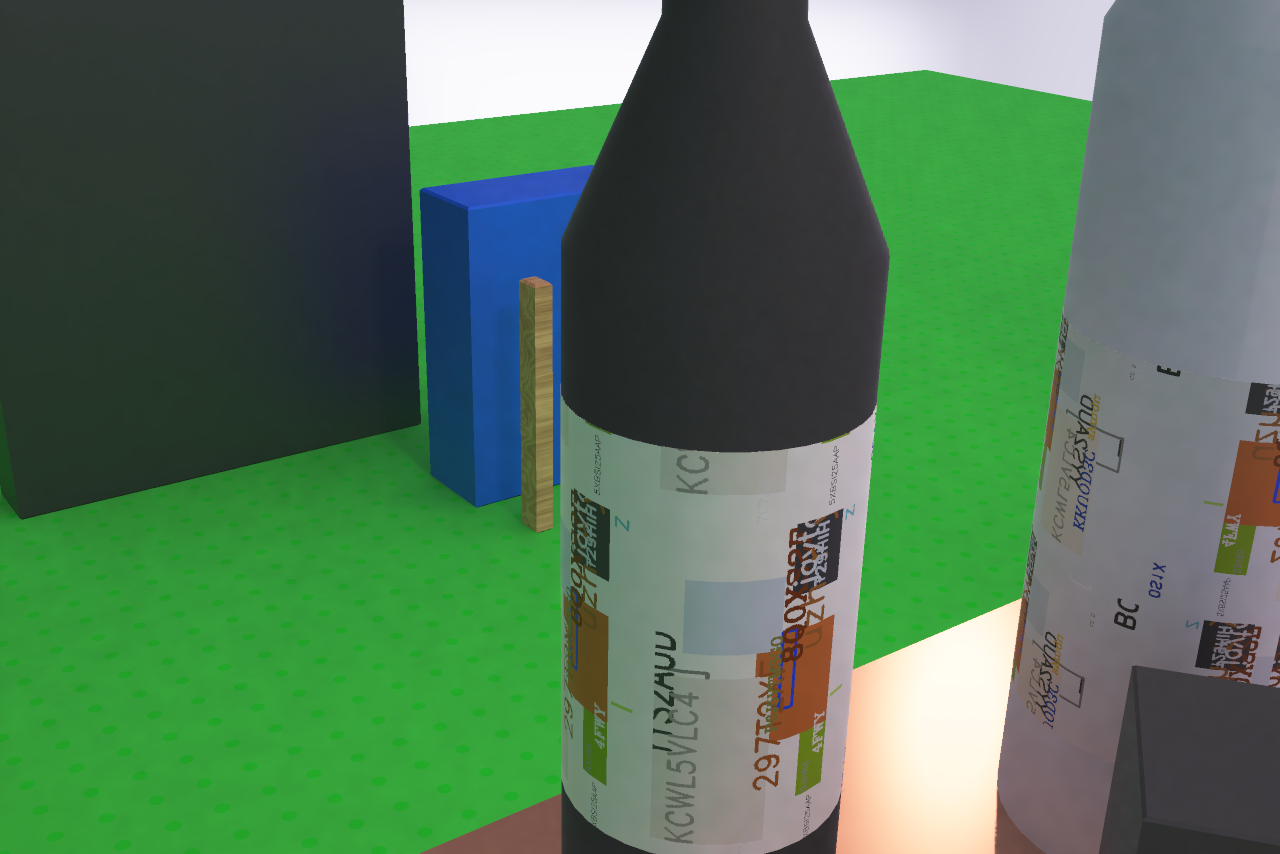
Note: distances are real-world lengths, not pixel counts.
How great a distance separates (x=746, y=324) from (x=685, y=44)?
60 mm

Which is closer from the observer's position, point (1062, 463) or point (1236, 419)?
point (1236, 419)

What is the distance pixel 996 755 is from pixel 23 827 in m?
1.377

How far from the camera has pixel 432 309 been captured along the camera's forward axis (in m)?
2.263

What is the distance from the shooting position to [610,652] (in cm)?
34.2

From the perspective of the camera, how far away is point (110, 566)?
2.092m

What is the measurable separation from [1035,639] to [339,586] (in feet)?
5.694

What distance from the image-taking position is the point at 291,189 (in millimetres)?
2307

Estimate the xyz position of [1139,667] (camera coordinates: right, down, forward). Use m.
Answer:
(0.118, 0.057, 0.339)

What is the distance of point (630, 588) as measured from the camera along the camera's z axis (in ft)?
1.088

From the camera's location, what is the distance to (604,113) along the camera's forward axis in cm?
543.7

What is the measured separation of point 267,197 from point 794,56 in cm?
210.1

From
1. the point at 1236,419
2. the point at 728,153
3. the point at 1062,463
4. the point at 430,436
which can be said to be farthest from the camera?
the point at 430,436

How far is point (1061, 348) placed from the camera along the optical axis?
0.390 m

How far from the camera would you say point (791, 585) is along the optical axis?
329 millimetres

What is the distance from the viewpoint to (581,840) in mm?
373

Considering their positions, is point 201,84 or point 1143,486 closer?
point 1143,486

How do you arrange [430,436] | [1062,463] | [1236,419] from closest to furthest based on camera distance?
[1236,419]
[1062,463]
[430,436]

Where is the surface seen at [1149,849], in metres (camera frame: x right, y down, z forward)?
(0.103, 0.085, 0.290)

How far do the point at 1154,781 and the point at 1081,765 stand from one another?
0.108 meters

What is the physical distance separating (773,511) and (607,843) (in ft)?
0.343

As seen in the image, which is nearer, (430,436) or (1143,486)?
(1143,486)

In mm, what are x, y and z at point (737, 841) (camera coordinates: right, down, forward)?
(24, 102, 353)
